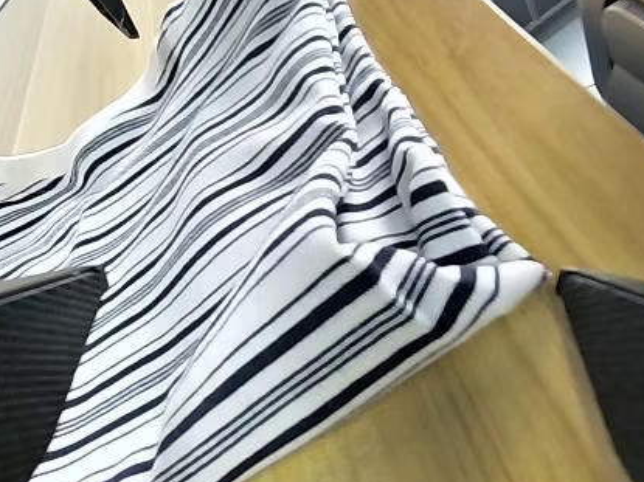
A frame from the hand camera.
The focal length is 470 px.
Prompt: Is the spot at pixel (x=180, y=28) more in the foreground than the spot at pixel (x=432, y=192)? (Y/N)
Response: N

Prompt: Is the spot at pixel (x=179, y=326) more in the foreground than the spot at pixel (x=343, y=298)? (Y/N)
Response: N

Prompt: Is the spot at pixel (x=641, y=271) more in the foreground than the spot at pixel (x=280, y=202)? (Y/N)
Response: Y

